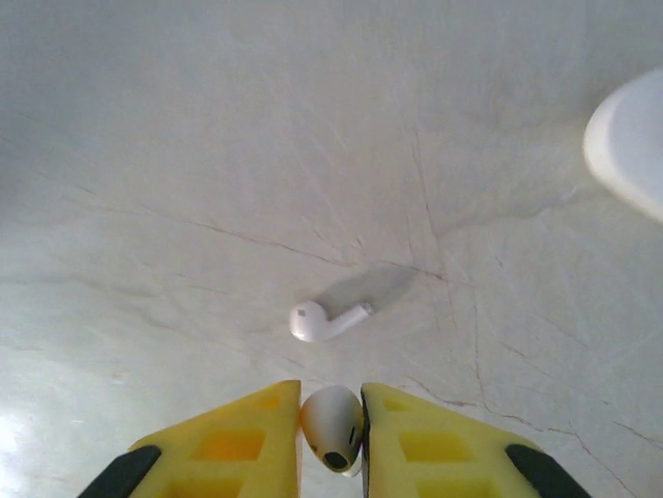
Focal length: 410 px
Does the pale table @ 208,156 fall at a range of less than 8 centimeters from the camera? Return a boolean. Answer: false
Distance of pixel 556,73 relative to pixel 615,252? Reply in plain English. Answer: roughly 7.0 centimeters
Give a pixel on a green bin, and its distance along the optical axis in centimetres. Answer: I'd need a view that shows the green bin, and this one doesn't.
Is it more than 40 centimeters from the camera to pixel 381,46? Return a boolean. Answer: false
